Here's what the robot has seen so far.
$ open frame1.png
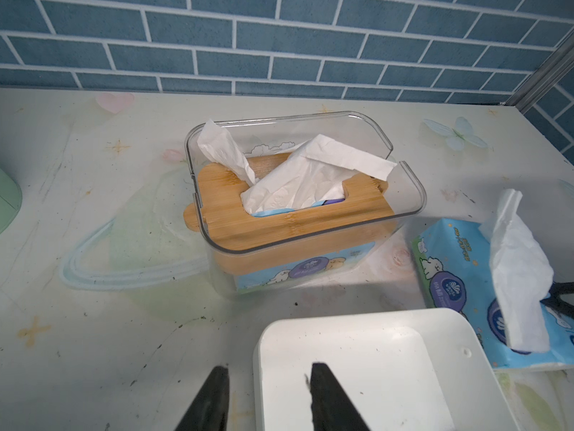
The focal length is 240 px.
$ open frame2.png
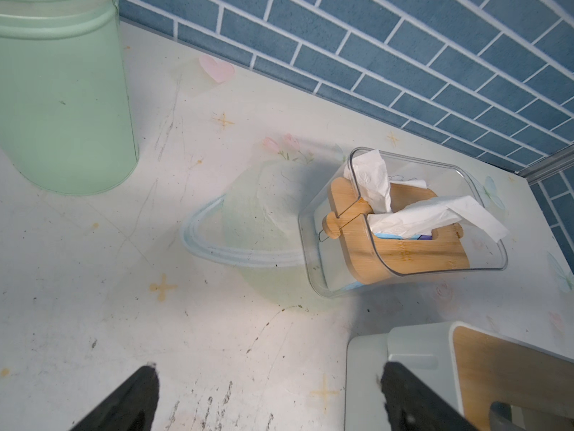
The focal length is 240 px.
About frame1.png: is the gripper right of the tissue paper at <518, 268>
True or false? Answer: False.
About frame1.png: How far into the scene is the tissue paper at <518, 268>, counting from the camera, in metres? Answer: 0.21 m.
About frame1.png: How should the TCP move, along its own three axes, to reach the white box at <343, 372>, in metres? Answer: 0.07 m right / 0.12 m down / 0.08 m forward.
